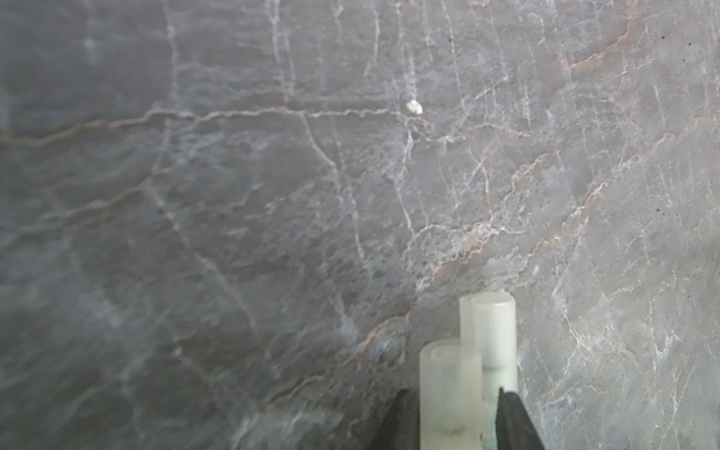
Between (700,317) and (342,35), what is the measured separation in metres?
0.240

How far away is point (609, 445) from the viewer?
14.8 centimetres

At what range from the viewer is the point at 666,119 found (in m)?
0.175

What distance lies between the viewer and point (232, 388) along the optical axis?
0.086 meters

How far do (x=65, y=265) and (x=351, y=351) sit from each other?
5.3 centimetres

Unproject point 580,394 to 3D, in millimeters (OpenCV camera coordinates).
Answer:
(82, 59, 139)

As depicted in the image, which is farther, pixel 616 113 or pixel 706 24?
pixel 706 24

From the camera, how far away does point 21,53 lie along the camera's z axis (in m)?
0.071

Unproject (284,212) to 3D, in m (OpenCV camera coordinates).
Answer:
(-0.015, -0.003, 0.089)

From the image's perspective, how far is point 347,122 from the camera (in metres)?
0.095

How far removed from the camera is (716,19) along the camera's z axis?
0.704 ft

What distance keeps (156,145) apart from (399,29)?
2.39 inches

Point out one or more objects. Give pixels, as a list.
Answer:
- translucent pen cap [447, 446]

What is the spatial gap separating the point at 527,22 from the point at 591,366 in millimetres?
124

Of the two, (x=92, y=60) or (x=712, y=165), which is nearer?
(x=92, y=60)

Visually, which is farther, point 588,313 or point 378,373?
point 588,313

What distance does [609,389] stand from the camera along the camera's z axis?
14.8 centimetres

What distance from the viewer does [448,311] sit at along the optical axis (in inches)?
4.31
